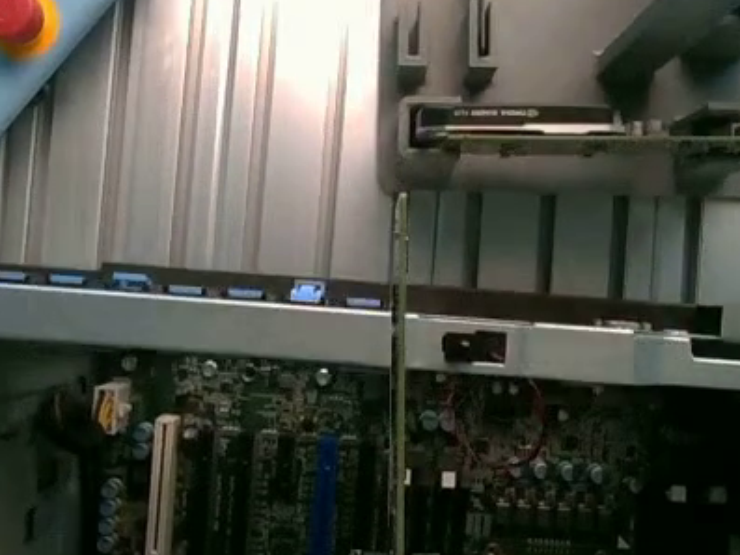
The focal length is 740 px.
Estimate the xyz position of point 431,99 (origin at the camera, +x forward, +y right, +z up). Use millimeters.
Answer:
(358, 30, 86)

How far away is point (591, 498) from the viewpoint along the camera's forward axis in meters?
0.373

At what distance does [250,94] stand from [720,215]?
0.871ft

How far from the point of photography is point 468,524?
14.64 inches

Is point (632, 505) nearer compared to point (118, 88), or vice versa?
point (632, 505)

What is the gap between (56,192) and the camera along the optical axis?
398mm

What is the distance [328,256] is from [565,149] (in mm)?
134

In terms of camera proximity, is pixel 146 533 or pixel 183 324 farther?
pixel 146 533

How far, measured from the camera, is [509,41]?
39.6cm

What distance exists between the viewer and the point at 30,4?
348mm

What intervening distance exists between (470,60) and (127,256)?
20.8 centimetres

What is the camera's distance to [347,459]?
1.224ft

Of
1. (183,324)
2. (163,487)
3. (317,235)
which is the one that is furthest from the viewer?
(317,235)

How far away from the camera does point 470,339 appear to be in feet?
0.749

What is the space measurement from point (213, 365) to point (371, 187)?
0.127m

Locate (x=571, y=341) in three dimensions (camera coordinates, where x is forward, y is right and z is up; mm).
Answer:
(228, 63, -20)

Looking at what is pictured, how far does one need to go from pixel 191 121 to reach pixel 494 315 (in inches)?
7.63

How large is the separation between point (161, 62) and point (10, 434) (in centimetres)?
21.5

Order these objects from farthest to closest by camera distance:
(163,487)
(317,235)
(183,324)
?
(317,235) → (163,487) → (183,324)

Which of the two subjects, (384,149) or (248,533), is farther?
(384,149)

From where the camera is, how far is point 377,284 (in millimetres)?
383

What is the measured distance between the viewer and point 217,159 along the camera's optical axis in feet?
1.311

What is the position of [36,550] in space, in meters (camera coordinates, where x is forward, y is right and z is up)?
(0.322, -0.149, -0.122)
